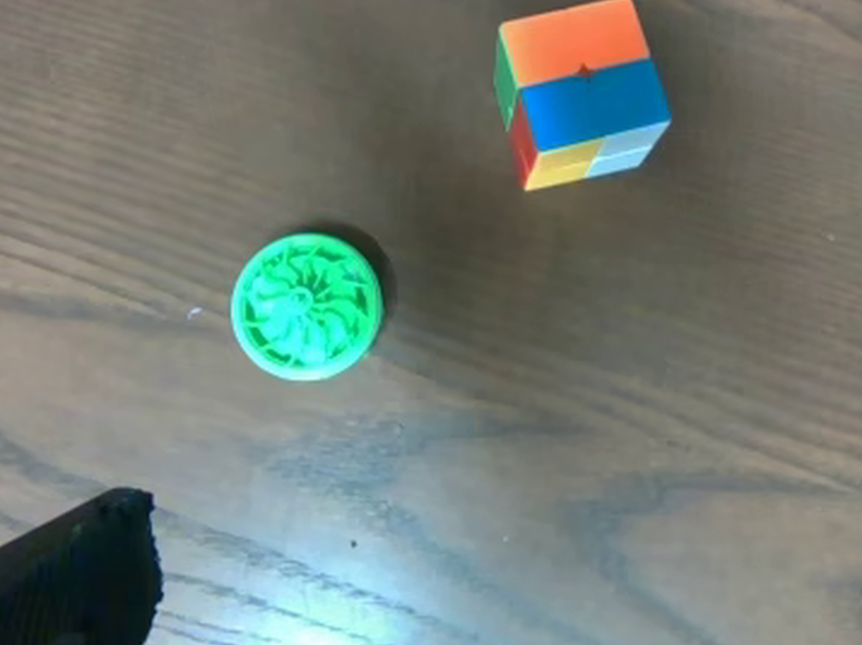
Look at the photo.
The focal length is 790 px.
(1) How far in the gripper's pointing direction does the multicoloured cube @ <579, 87> lie beyond the fingertips?
Solution: 197 mm.
(2) Relative to the gripper, how far over to the left or right is the green round toy @ <306, 306>?
Solution: Left: 73 mm.
(3) Where along the depth axis is the green round toy @ <306, 306>, counting from the camera?
Solution: 272 mm.
(4) If you want to line up with the multicoloured cube @ <579, 87>, is it a left or a right move?
Solution: Right.
